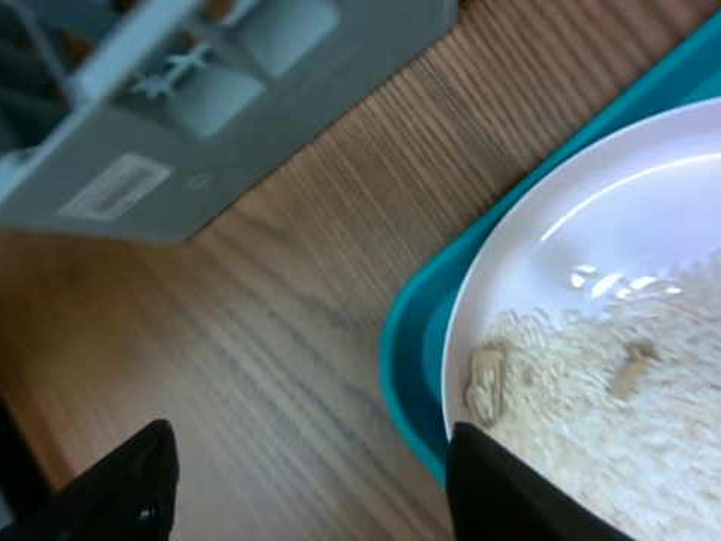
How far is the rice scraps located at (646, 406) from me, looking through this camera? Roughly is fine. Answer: 0.18 meters
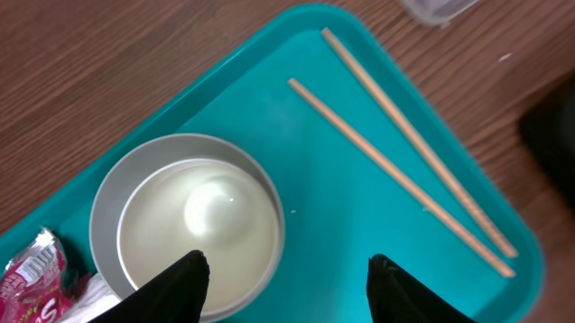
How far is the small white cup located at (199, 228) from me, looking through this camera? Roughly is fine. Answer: 0.22 meters
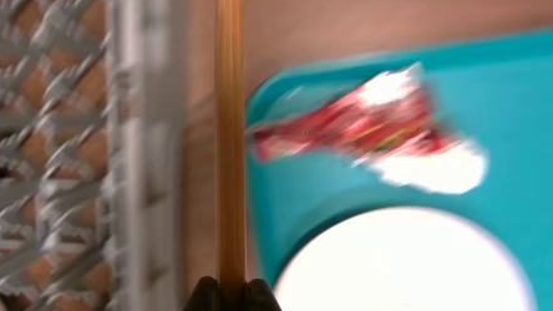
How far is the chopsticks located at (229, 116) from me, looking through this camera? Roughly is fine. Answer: 0.10 meters
